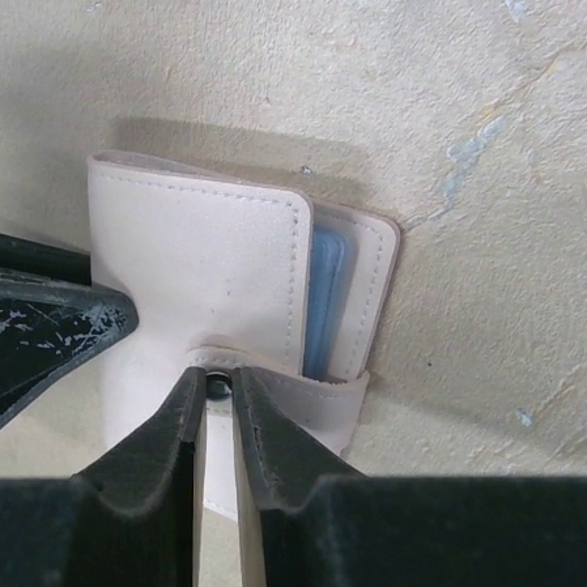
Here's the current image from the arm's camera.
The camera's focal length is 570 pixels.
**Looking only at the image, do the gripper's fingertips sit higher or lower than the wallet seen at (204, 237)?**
lower

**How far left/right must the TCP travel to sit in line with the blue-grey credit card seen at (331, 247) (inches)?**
right by 1.1 in

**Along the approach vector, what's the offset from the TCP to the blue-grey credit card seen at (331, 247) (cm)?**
1.8 cm

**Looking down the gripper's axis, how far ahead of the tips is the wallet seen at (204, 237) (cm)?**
2.4 cm

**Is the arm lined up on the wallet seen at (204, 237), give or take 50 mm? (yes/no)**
yes

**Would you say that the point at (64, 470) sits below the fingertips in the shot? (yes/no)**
yes

